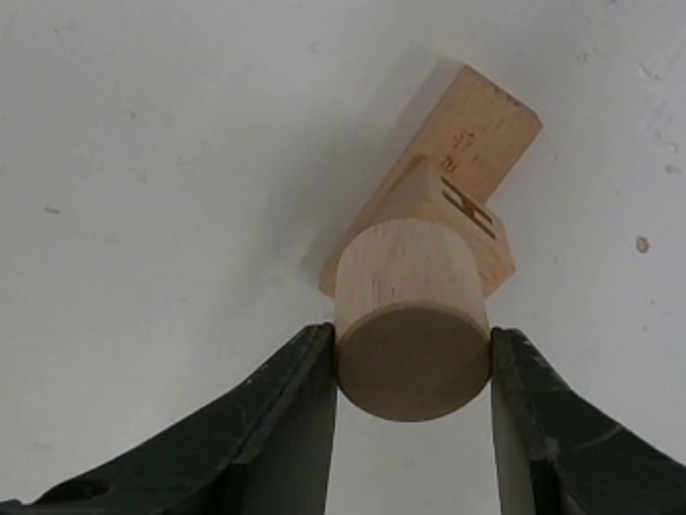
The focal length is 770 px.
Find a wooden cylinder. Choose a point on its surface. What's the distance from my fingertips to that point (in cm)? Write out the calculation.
Where the fingertips would meet: pixel (410, 343), depth ≈ 14.9 cm
Wooden cylinder: pixel (411, 318), depth ≈ 13.4 cm
Forward = object depth - fingertip depth = 13.4 - 14.9 = -1.5 cm
Right of the fingertips ≈ 0.1 cm
Down from the fingertips ≈ -0.6 cm
Distance = √(forward² + right² + down²) = √((-1.5)² + 0.1² + (-0.6)²) = 1.6 cm
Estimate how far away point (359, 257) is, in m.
0.151
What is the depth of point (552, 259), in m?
0.235
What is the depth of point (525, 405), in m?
0.102
